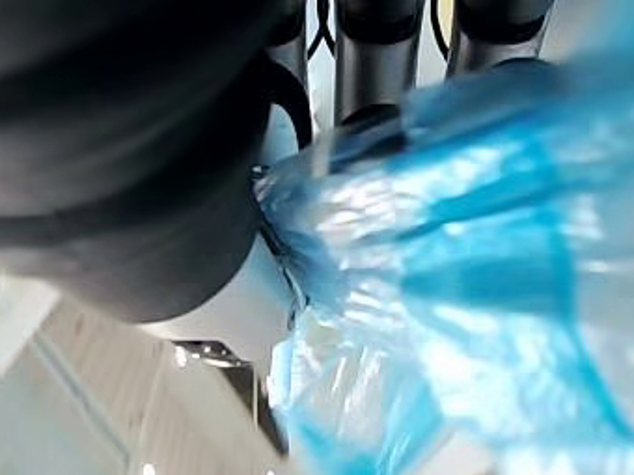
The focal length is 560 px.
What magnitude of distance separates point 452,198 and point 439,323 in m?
0.018

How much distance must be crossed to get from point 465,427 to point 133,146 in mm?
65

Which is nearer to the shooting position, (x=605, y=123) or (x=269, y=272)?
(x=605, y=123)

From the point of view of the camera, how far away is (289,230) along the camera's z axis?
0.308ft

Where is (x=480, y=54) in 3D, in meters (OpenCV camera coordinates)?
(0.029, -0.032, 0.096)

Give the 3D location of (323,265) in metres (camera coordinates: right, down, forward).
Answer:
(0.001, 0.005, 0.095)

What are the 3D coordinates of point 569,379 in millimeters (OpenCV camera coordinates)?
(33, 19, 76)

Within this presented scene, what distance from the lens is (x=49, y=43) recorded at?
41 mm

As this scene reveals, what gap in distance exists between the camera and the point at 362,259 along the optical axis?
9.0 centimetres

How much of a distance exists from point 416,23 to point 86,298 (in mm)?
80

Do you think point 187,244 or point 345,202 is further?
point 345,202

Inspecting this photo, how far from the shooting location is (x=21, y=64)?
0.040m

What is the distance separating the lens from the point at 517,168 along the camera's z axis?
7.4 cm

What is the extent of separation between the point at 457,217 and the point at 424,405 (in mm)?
43

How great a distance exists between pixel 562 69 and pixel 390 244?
0.114 ft

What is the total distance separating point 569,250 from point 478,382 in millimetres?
23

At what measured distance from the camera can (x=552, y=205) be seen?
0.074 metres

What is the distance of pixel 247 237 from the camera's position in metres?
0.076

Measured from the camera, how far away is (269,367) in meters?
0.114

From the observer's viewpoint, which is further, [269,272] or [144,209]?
[269,272]

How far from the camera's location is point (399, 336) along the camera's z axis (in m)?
0.090
